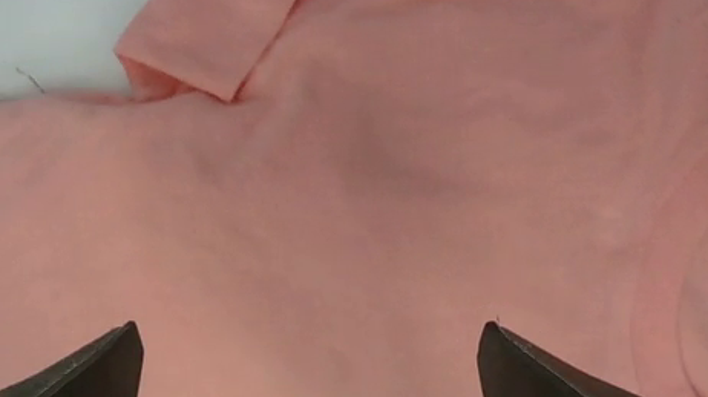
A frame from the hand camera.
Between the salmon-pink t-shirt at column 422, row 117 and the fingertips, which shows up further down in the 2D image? the fingertips
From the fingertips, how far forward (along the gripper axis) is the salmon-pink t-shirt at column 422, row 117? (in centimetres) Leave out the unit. 14.3
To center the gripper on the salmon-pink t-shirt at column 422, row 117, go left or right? right
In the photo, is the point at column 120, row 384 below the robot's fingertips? yes
